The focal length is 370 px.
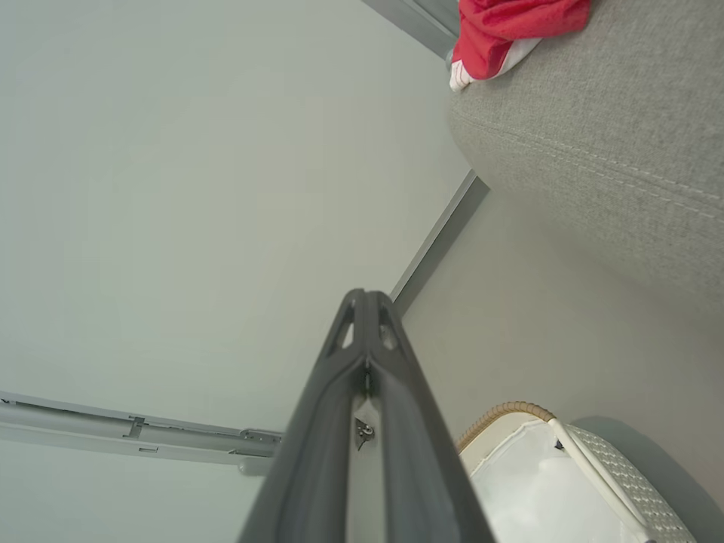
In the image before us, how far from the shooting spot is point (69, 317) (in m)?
0.693

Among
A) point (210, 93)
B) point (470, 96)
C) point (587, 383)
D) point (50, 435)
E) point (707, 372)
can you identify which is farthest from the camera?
point (50, 435)

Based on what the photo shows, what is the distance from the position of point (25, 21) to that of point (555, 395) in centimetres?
88.9

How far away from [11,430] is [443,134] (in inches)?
38.71

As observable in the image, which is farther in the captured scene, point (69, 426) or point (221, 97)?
point (69, 426)

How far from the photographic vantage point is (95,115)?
0.539m

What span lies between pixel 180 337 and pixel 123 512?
329mm

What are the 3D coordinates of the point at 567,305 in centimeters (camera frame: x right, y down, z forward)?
(30.0, 5.0, 54.3)

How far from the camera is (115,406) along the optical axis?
82.8 cm

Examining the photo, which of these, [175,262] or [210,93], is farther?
[175,262]

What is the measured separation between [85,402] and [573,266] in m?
1.017

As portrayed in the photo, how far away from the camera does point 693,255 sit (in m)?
0.170

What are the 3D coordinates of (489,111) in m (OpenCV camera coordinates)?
(0.103, -0.128, 0.297)

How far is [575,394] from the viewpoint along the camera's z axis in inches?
19.38

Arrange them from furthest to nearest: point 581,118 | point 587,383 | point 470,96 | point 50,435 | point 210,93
point 50,435, point 210,93, point 587,383, point 470,96, point 581,118

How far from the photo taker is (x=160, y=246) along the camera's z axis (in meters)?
0.666

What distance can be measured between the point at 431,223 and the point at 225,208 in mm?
401

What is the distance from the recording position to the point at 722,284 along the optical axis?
16.3 centimetres

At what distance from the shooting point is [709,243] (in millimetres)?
159

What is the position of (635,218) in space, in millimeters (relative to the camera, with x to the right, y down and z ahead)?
(142, -28, 192)

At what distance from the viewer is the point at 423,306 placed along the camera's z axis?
0.848 metres

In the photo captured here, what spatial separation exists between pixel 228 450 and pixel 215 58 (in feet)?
2.655
